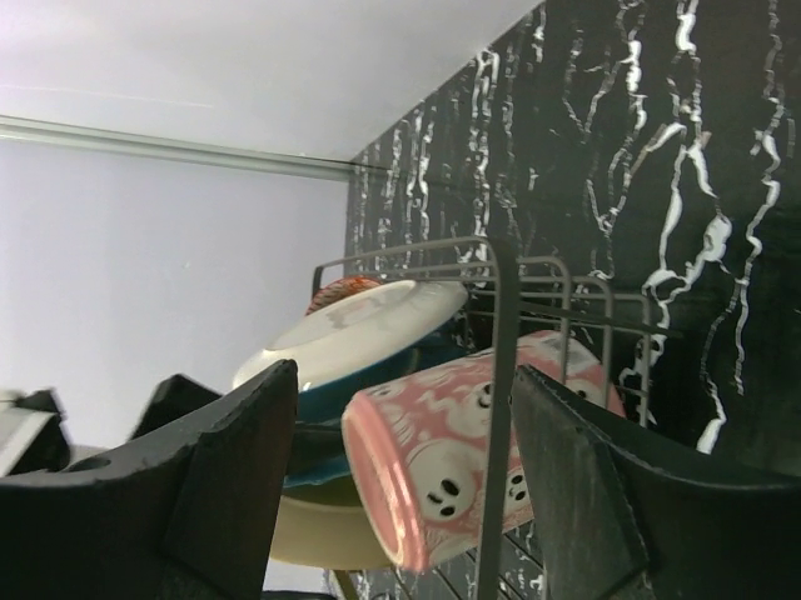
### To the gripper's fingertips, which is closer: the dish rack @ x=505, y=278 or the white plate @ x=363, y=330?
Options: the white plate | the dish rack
the dish rack

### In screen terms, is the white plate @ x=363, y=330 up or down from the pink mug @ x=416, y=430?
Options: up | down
up

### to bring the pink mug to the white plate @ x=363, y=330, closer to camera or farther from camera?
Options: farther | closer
farther

